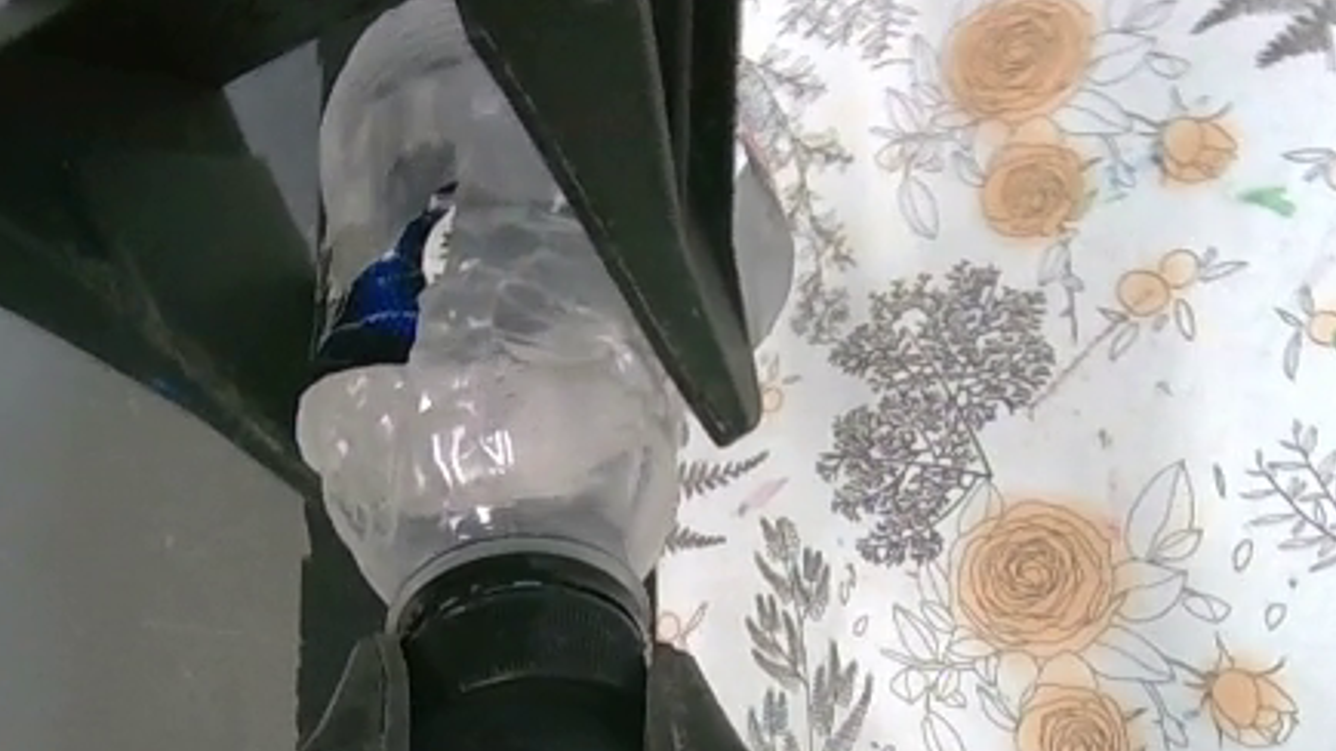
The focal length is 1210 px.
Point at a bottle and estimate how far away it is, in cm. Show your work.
Position in the image: (487, 429)
Opposite edges: (309, 463), (647, 347)
Size in pixels = sqrt((647 - 309)^2 + (463 - 347)^2) = 357 px
True size ≈ 4.8 cm
Depth = focal length * true size / size in pixels = 1210 * 4.8 / 357 = 16.3 cm
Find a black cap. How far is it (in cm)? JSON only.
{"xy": [524, 644], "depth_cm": 13.4}
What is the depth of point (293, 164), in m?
0.481
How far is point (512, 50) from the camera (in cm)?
12.6
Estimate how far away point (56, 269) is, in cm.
15.2
